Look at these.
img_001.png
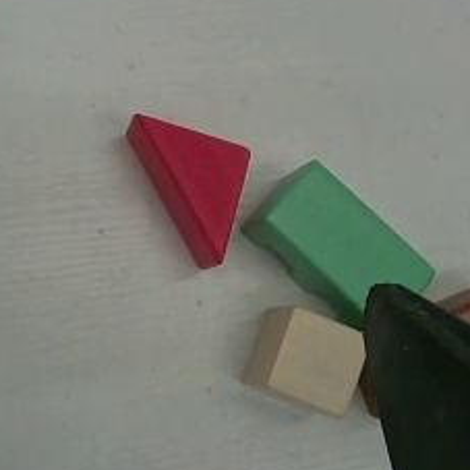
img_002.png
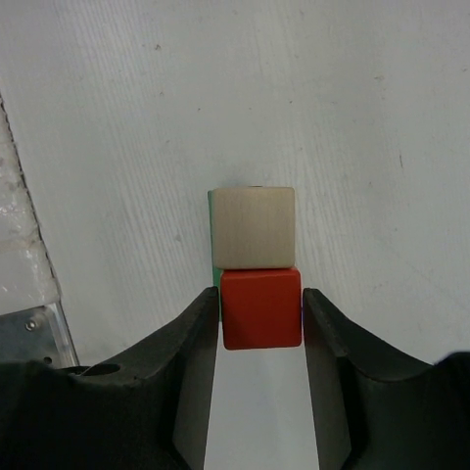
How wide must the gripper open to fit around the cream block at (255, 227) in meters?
0.031 meters
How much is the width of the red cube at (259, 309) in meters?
0.028 meters
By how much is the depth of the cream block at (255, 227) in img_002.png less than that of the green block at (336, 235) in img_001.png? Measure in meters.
0.139 meters
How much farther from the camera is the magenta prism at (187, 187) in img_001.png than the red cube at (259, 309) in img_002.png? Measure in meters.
0.138 meters
